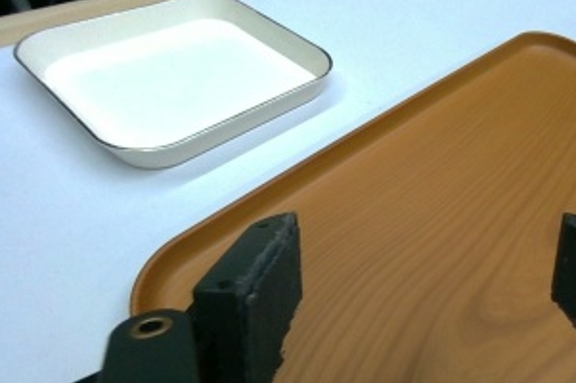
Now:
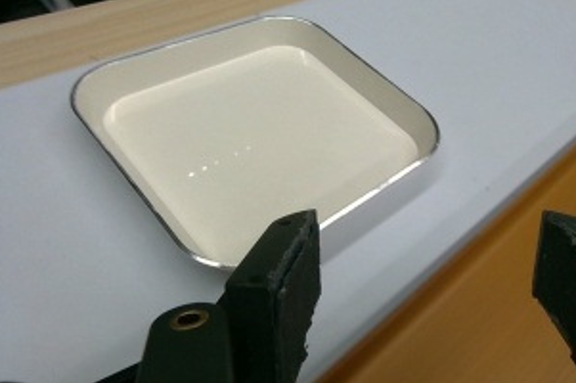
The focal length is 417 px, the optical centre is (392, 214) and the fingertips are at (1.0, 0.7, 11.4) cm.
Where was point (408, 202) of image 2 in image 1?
[308, 119]
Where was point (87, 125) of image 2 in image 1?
[30, 71]
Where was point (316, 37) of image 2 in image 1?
[234, 8]
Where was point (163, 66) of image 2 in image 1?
[102, 31]
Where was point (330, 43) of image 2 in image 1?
[244, 10]
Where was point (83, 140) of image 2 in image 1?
[27, 85]
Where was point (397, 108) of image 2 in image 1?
[297, 50]
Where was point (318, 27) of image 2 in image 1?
[235, 0]
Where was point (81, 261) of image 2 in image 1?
[17, 163]
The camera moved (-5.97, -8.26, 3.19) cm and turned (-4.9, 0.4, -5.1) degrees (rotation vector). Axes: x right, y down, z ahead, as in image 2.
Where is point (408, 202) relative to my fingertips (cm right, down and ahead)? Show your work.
Match in image 1: (308, 119)
Lens distortion: small
Without the rotation = (308, 119) rotated by (4.9, -0.4, 5.1) degrees = (313, 73)
Shift in y = 73 - 202 = -129 px
Pixels from centre = 73 - 214 = -141 px
Depth = (focal length * move down - pixels from centre * move ahead) / shift = (417 * (-8.26) - (-141) * 3.19) / (-129) = (-3444.42 - (-449.79)) / (-129) = -2994.63 / (-129) = 23.2 cm
Right of the camera = (x - centre x) * depth / focal length = (408 - 392) * 23.2 / 417 = 0.9 cm
Down from the camera = (y - centre y) * depth / focal length = (202 - 214) * 23.2 / 417 = -0.7 cm
Offset = (right, down, depth) - fingertips = (0.9, -0.7, 23.2) - (1.0, 0.7, 11.4) = (-0.1, -1.4, 11.8) cm
Between the fingers? no
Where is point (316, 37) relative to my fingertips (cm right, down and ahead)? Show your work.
Match in image 1: (234, 8)
Lens distortion: small
Without the rotation = (234, 8) rotated by (4.9, -0.4, 5.1) degrees = (244, -53)
Shift in y = -53 - 37 = -90 px
Pixels from centre = -53 - 214 = -267 px
Depth = (focal length * move down - pixels from centre * move ahead) / shift = (417 * (-8.26) - (-267) * 3.19) / (-90) = (-3444.42 - (-851.73)) / (-90) = -2592.69 / (-90) = 28.8 cm
Right of the camera = (x - centre x) * depth / focal length = (316 - 392) * 28.8 / 417 = -5.2 cm
Down from the camera = (y - centre y) * depth / focal length = (37 - 214) * 28.8 / 417 = -12.2 cm
Offset = (right, down, depth) - fingertips = (-5.2, -12.2, 28.8) - (1.0, 0.7, 11.4) = (-6.2, -12.9, 17.4) cm
Between the fingers? no
